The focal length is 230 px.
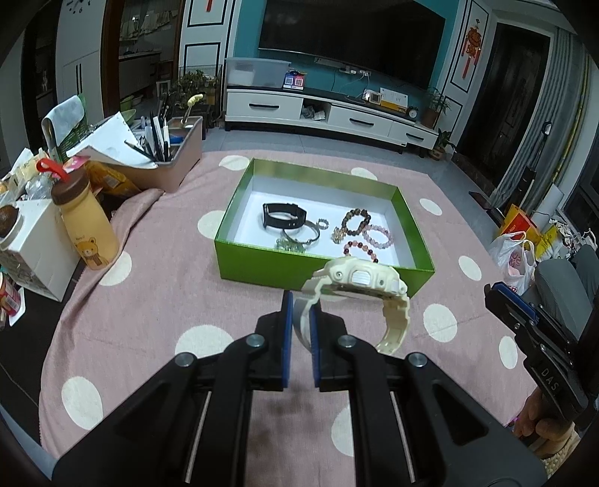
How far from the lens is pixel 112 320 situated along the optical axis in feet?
0.679

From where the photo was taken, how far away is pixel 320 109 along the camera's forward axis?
1784 mm

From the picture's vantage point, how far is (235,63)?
1317 mm

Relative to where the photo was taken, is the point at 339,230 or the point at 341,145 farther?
the point at 341,145

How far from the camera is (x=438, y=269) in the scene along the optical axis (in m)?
0.374

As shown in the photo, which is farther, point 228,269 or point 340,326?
point 228,269

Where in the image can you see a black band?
[283, 217]

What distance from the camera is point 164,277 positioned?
27.2 centimetres

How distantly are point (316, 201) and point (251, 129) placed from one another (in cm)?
163.5

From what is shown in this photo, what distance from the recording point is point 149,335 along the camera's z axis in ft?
0.696

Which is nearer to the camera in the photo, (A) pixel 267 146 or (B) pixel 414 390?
(B) pixel 414 390

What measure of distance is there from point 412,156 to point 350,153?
0.861m

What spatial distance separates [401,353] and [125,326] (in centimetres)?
35.5

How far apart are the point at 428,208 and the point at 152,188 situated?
25.10 inches

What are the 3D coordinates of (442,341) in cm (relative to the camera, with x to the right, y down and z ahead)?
(21.3, 15.5, 26.8)

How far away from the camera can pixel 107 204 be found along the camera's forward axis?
1.061ft

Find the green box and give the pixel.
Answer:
[274, 267]

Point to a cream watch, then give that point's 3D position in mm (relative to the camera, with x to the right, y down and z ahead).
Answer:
(356, 285), at (27, 23, 106)

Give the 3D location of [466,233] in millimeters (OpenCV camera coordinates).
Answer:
(436, -11, 486)

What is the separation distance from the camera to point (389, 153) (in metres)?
2.007
